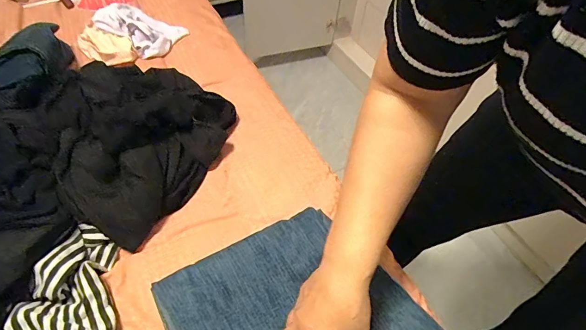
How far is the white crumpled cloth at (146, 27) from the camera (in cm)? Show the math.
Endpoints: (94, 13), (173, 46)
Physical size ≈ 22.1 cm
Apparent size = √((173 - 94)² + (46 - 13)²) = 86 px
Focal length ≈ 370 px
Distance from the camera = focal length · physical size / apparent size = 370 · 22.1 / 86 = 95.1 cm
